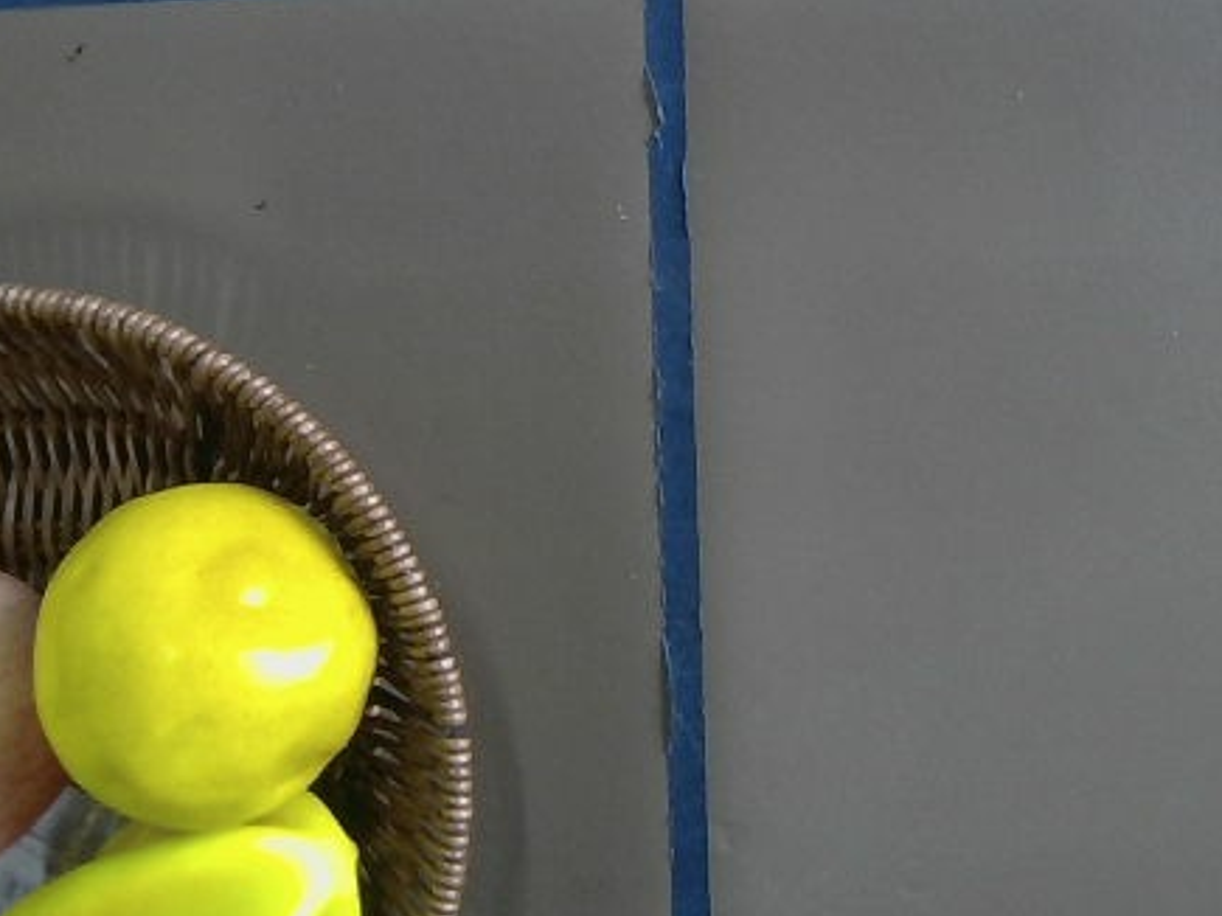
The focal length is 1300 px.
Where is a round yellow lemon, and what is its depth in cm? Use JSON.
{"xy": [206, 639], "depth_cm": 27.6}
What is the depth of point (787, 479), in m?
0.336
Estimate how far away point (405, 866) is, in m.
0.316
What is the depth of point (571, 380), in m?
0.340
